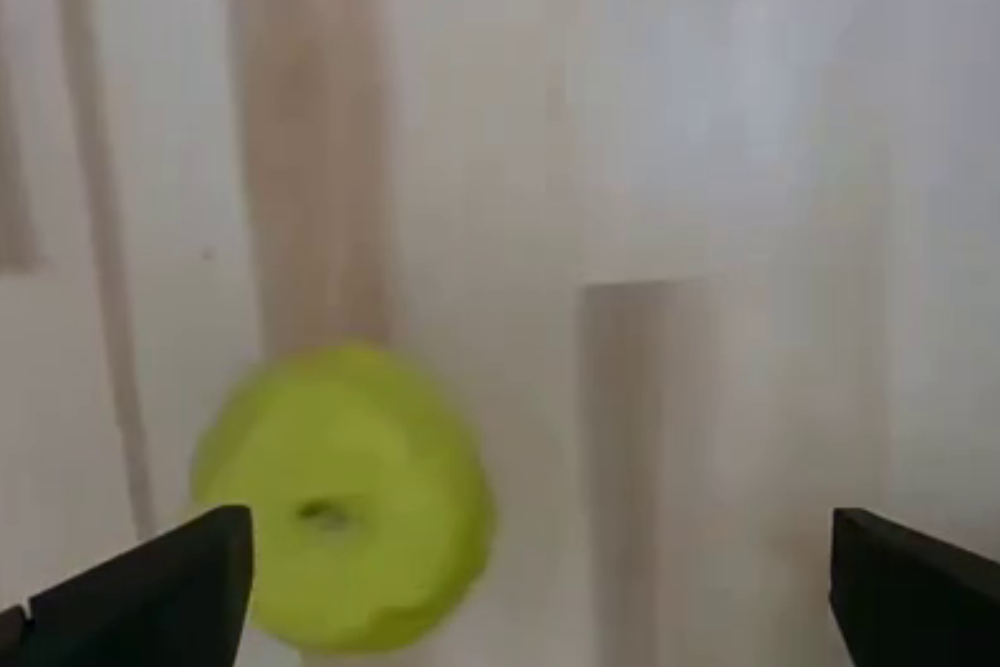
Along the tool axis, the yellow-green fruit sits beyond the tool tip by 7.7 cm.
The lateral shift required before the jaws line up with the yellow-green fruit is 4.0 cm to the left.
